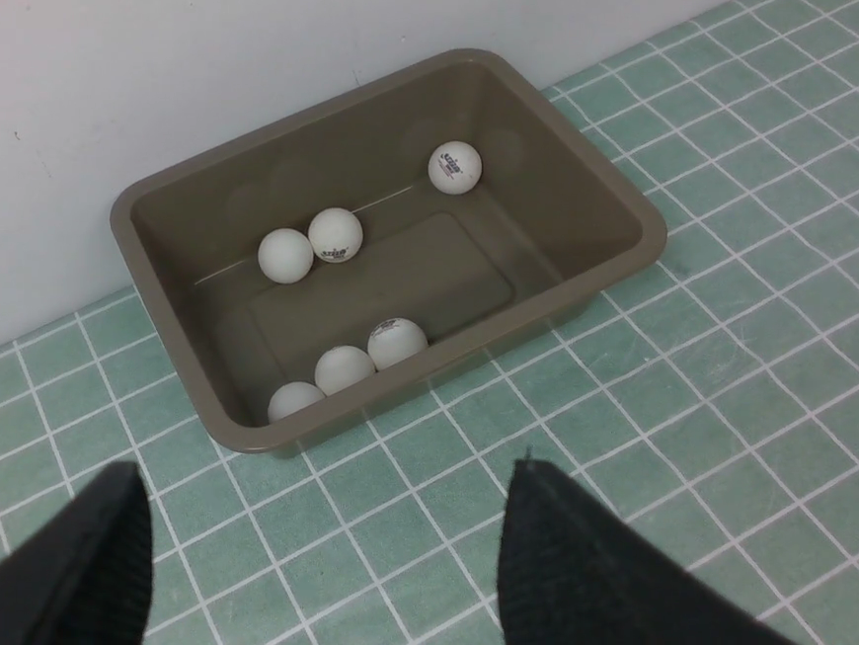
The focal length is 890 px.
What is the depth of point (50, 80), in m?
0.527
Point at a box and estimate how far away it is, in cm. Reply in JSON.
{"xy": [556, 191], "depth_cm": 61.6}
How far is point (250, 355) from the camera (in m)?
0.628
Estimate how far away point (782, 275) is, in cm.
62.3
